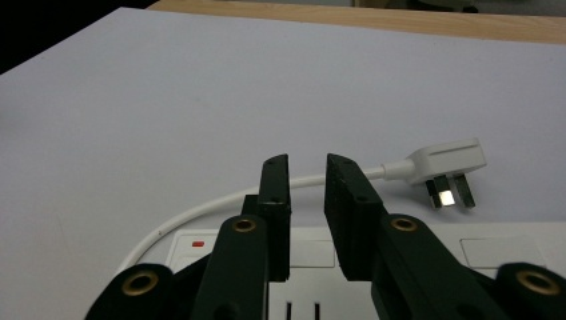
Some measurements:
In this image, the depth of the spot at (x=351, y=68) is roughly 283 mm.
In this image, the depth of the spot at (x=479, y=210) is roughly 167 mm.
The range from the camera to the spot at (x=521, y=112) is 209 mm.
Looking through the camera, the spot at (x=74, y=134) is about 299 mm away.
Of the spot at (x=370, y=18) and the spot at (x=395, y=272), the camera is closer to the spot at (x=395, y=272).
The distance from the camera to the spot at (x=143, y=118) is 295 mm.
